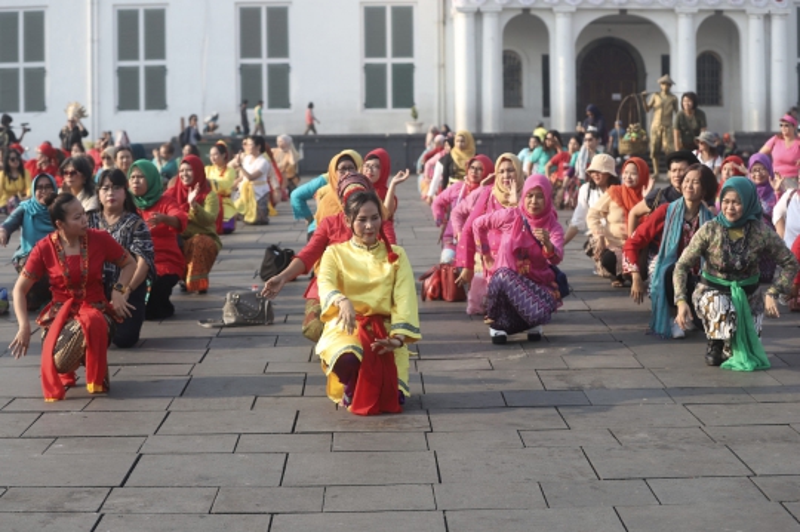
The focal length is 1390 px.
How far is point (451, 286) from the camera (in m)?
11.352
